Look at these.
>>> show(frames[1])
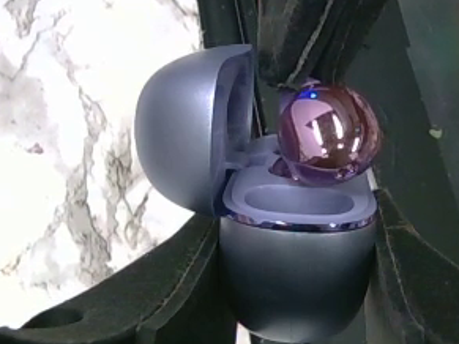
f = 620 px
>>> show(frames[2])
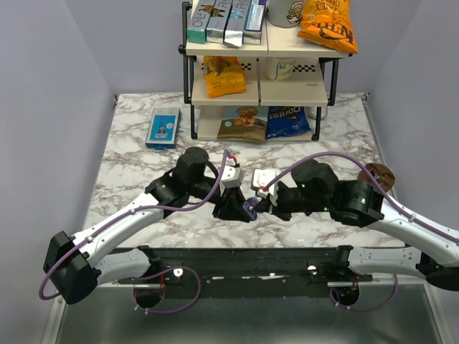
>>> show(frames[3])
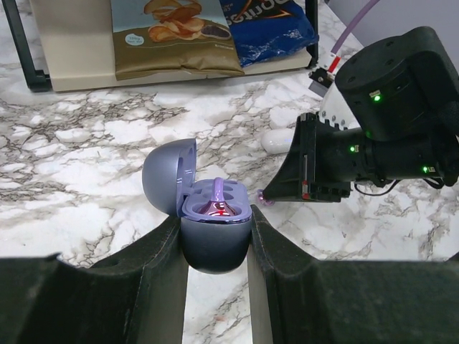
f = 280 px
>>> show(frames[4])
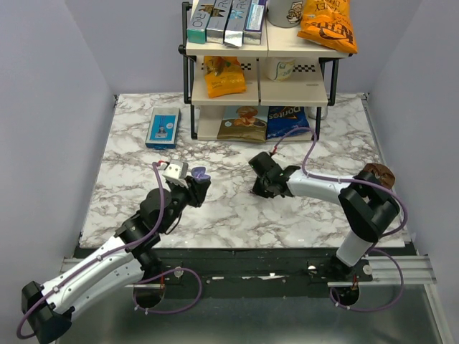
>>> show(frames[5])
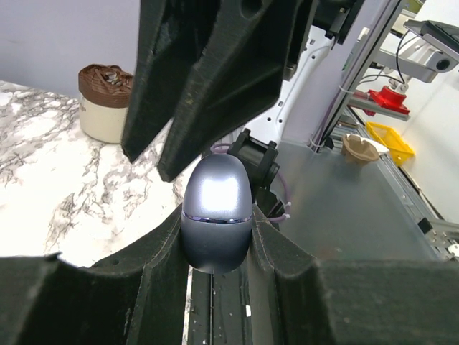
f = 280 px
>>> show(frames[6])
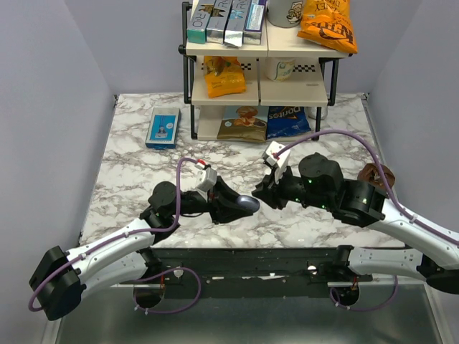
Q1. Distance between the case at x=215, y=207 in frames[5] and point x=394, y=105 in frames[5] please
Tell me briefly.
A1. 144.0 centimeters

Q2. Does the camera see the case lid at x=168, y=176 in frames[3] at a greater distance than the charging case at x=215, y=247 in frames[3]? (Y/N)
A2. Y

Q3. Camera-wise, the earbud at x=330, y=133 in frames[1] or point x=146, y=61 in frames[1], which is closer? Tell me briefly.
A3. The earbud at x=330, y=133 in frames[1], I think.

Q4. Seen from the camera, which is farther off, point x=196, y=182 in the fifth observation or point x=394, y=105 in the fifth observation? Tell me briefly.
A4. That's point x=394, y=105 in the fifth observation.

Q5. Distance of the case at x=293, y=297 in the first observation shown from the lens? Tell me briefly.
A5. Roughly 10.0 centimeters.

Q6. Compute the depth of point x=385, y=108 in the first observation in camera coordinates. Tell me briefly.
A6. Approximately 43.1 centimeters.

